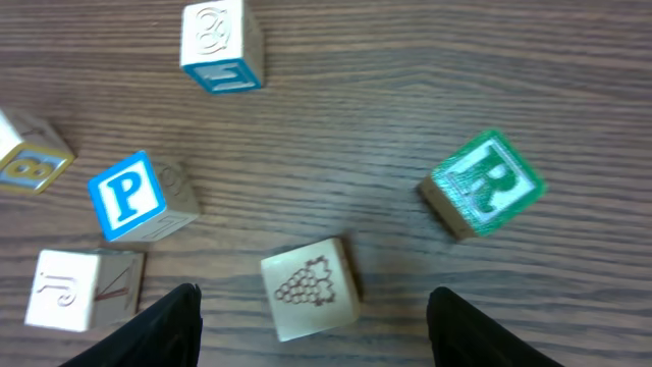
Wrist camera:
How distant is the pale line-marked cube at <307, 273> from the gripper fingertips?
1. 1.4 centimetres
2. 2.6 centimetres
2
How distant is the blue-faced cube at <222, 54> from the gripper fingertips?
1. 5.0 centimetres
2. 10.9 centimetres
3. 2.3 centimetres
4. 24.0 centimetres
2
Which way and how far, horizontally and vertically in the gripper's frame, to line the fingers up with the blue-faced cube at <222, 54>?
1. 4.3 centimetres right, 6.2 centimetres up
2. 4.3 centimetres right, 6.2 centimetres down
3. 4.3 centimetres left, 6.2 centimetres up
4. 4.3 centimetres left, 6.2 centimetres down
3
